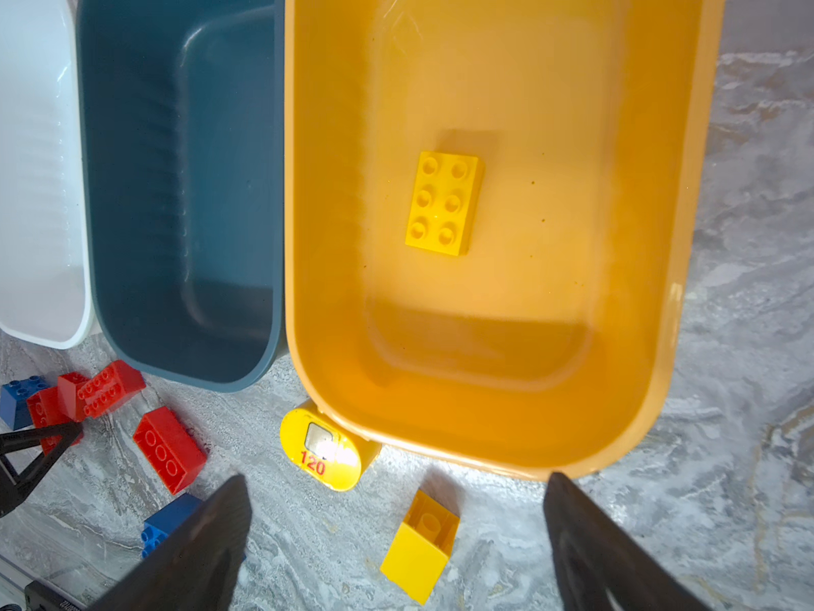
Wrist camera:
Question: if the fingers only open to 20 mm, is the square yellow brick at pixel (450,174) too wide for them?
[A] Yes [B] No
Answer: A

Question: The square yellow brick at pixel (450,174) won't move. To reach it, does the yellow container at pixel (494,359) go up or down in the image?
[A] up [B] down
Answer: A

